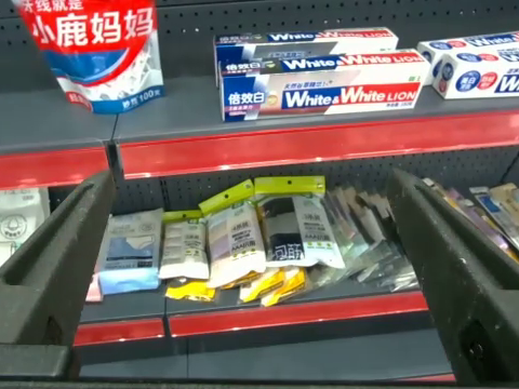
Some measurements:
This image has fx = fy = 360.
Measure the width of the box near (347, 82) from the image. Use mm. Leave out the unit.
62

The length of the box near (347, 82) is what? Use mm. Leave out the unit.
221

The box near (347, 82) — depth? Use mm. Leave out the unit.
381

